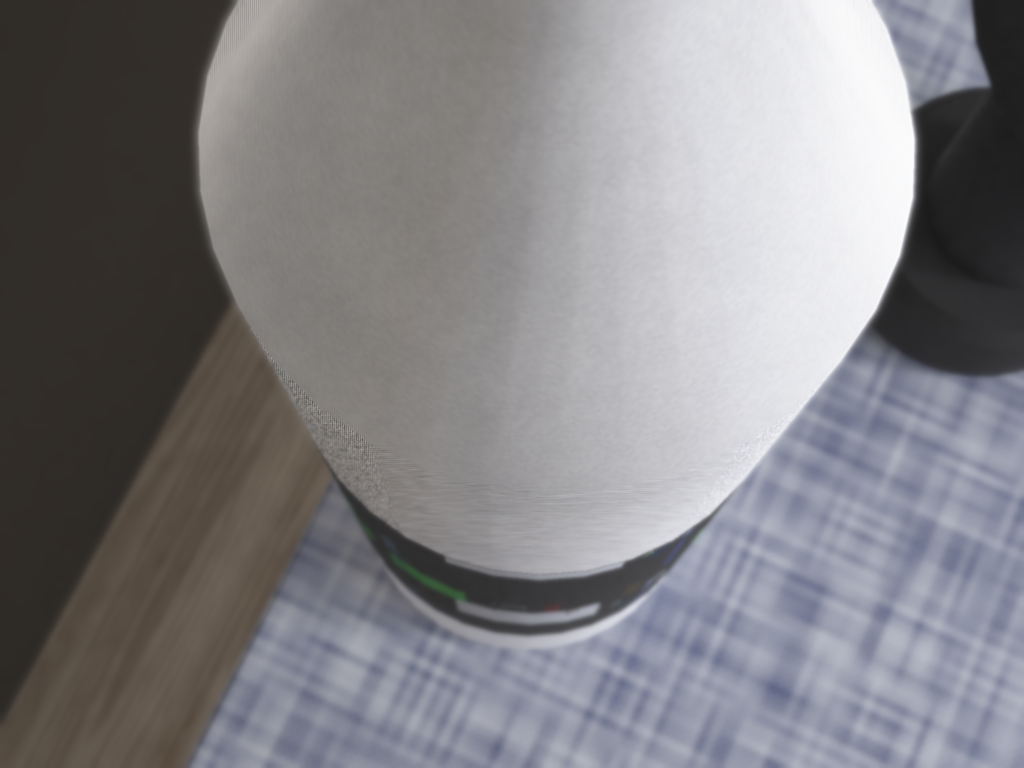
Determine whether the point at (10,332) is positioned farther from the camera than the point at (592,593). Reply YES or NO. YES
The point at (994,248) closer than the point at (39,632)? Reply YES or NO. YES
Measured from the camera, is the point at (631,610) farther than the point at (822,4)? Reply YES or NO. YES
quick q: the point at (211,21) under 1 meter from the cam? Reply YES or NO. YES
Could you tell me how far apart the point at (994,248) and the point at (822,4) really are? Answer in a sentence. The actual distance between the point at (994,248) and the point at (822,4) is close to 0.233 meters.
